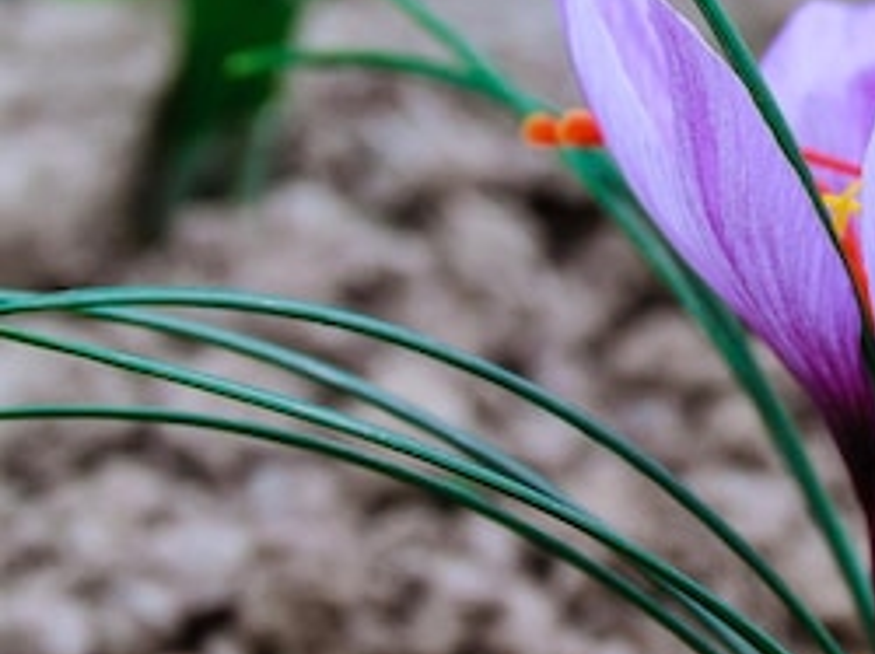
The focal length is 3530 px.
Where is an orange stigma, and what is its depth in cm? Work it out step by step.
Location: (845, 211)
Edge pixels: (820, 148), (869, 313)
Apparent size = √((869 − 820)² + (313 − 148)²) = 172 px
Real size ≈ 1.2 cm
Depth = focal length × real size ÷ apparent size = 3530 × 1.2 ÷ 172 = 24.6 cm
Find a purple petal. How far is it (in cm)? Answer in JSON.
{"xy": [698, 148], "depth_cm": 24.1}
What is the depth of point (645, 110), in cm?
24.5
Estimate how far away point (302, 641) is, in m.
0.326
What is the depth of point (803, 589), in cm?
34.2
